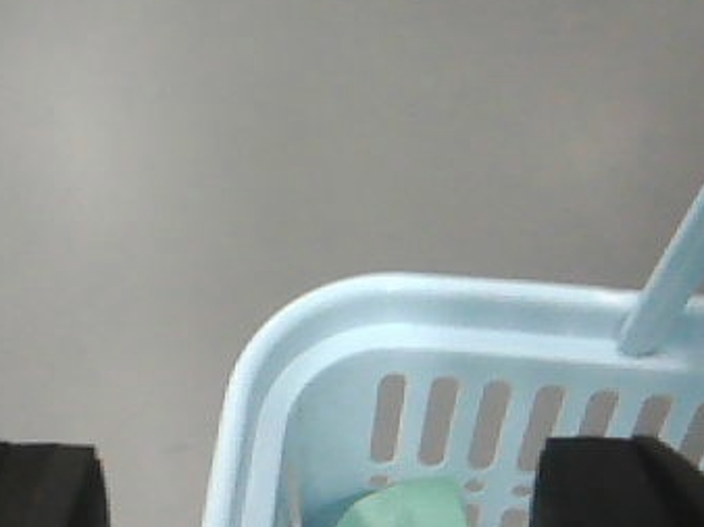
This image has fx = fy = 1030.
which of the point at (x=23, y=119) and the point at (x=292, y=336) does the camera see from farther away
The point at (x=23, y=119)
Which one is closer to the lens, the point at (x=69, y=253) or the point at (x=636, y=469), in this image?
The point at (x=636, y=469)
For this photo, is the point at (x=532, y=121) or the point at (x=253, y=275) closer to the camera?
The point at (x=253, y=275)
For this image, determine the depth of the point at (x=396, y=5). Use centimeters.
177 cm
